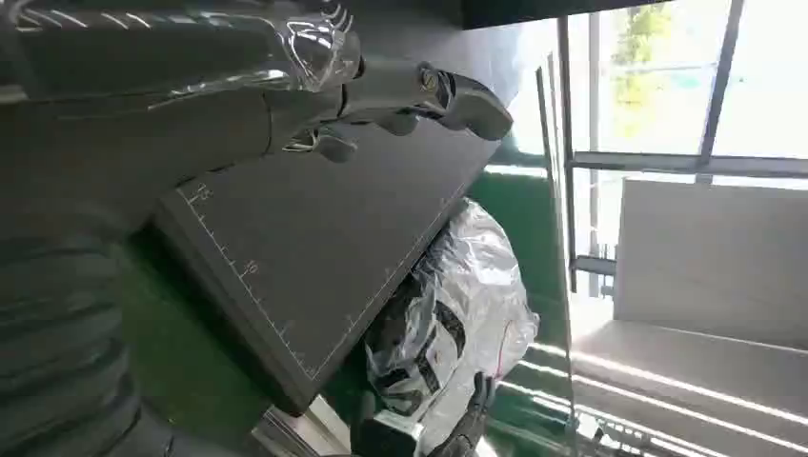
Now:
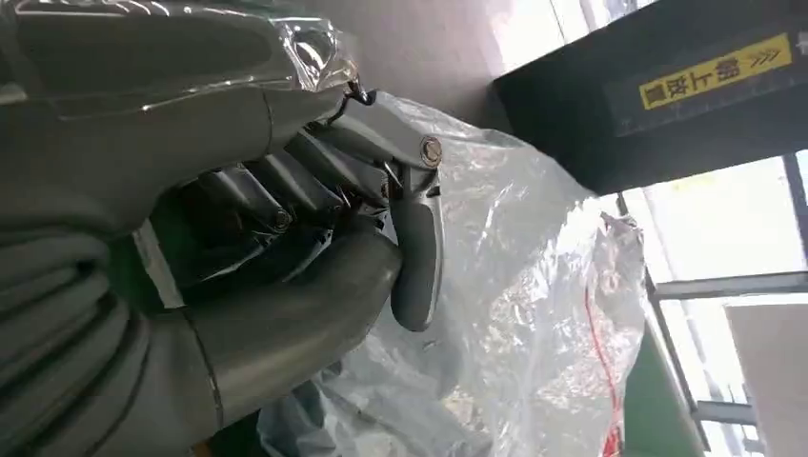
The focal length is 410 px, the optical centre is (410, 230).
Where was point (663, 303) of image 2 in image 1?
[576, 170]
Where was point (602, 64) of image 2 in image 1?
out of view
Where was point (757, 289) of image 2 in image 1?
[655, 167]
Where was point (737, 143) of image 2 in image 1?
out of view
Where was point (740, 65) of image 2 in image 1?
out of view
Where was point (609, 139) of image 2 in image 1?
out of view
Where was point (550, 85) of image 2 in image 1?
out of view
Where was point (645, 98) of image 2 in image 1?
out of view
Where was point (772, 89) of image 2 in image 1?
out of view
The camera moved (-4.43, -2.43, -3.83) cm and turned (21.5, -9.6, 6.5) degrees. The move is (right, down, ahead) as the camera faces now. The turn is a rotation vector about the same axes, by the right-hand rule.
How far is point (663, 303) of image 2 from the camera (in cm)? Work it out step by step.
In image 1: (576, 170)
Lens distortion: small
With the camera's turn undone = (576, 170) rotated by (-21.5, 9.6, -6.5) degrees = (665, 303)
Parallax in x = 665 - 663 = 2 px, too small to triangulate
Depth ≈ 396.6 cm
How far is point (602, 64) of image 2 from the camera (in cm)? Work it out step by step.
In image 1: out of view, so can't triangulate
Depth ≈ 37.0 cm
